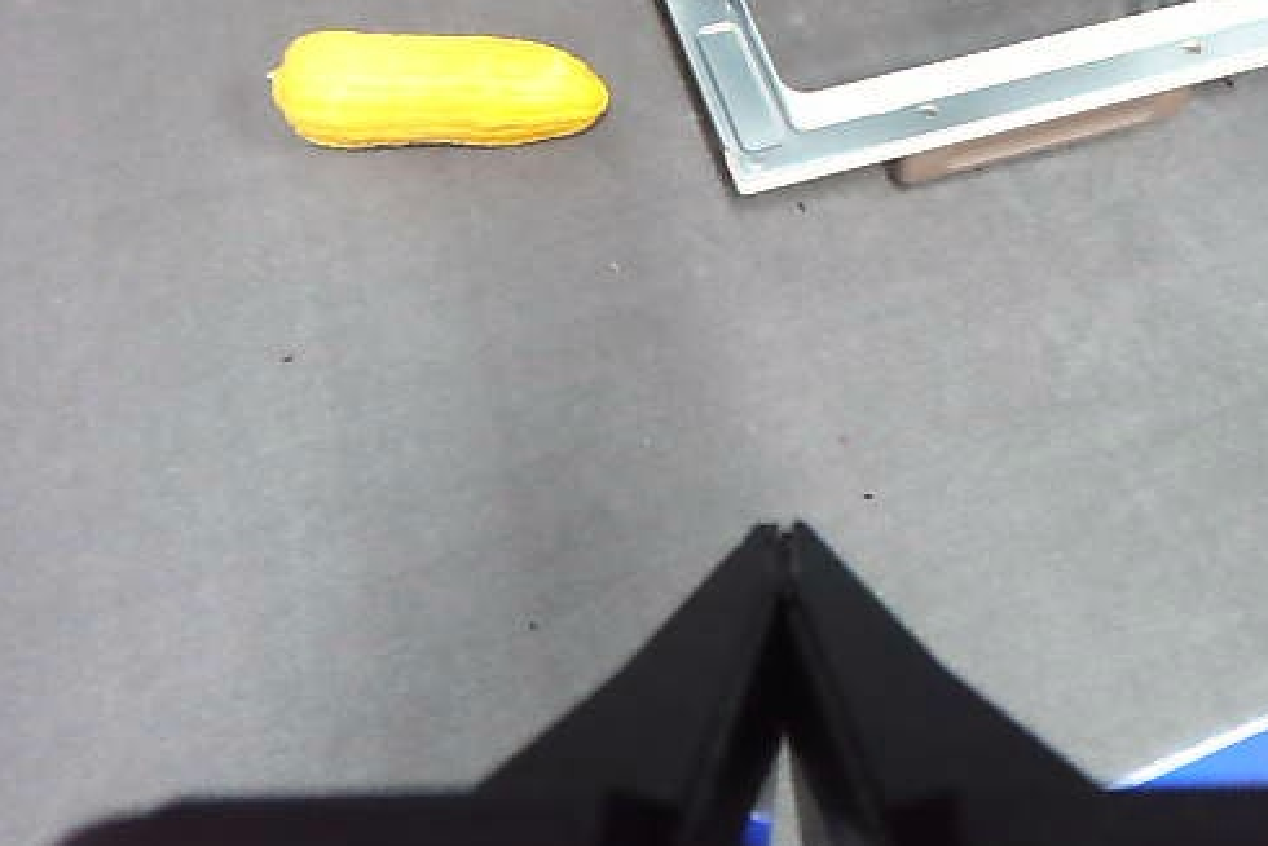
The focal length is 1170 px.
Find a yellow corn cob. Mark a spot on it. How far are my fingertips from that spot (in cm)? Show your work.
Where the fingertips would meet: at (789, 607), depth ≈ 12.3 cm
Yellow corn cob: at (350, 89), depth ≈ 48.2 cm
Forward = object depth − fingertip depth = 48.2 − 12.3 = 35.9 cm
Right of the fingertips ≈ -17.7 cm
Down from the fingertips ≈ -12.6 cm
Distance = √(forward² + right² + down²) = √(35.9² + (-17.7)² + (-12.6)²) = 42.0 cm
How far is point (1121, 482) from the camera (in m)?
0.456
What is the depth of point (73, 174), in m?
0.500
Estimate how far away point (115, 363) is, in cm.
46.1
